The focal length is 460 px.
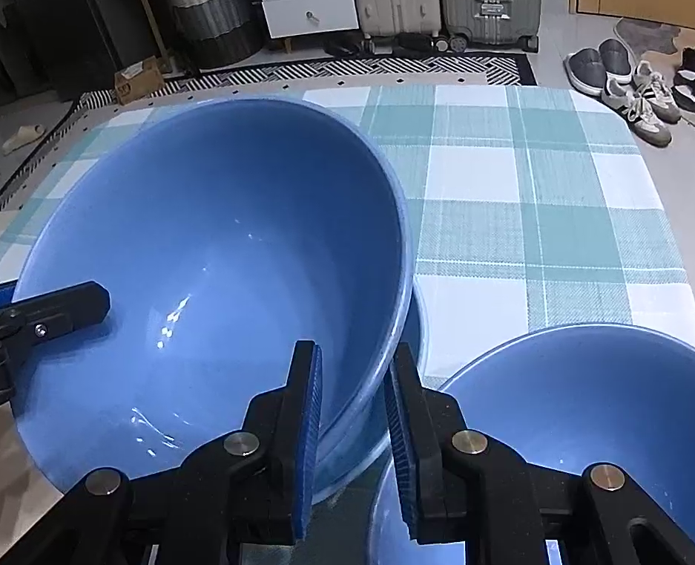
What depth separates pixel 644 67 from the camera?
127.6 centimetres

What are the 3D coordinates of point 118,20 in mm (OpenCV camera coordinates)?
(-1133, -1253, 1743)

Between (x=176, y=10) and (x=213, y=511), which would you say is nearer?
(x=213, y=511)

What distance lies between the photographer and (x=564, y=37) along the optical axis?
1607mm

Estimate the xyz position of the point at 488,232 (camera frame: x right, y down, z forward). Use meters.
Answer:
(0.114, -0.040, 0.354)

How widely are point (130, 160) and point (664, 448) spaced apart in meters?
0.31

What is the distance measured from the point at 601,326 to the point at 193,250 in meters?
0.20

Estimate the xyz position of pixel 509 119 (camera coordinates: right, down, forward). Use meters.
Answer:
(0.174, -0.170, 0.440)

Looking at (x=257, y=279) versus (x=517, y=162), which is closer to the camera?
(x=257, y=279)

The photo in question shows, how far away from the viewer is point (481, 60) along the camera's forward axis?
60.44 inches

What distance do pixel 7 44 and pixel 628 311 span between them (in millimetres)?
3162

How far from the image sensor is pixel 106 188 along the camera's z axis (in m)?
0.20

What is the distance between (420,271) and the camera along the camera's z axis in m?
0.34

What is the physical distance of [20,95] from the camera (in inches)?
88.46

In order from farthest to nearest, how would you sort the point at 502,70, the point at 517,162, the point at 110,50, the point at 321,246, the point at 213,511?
the point at 110,50 → the point at 502,70 → the point at 517,162 → the point at 321,246 → the point at 213,511

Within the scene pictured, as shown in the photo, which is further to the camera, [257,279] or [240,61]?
[240,61]

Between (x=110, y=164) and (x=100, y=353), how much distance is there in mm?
91

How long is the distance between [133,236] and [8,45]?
294.6cm

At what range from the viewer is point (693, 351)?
0.17m

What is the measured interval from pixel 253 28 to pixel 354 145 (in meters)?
2.04

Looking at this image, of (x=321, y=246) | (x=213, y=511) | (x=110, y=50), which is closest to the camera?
(x=213, y=511)

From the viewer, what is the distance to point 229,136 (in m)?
0.20

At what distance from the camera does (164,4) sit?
1822 millimetres
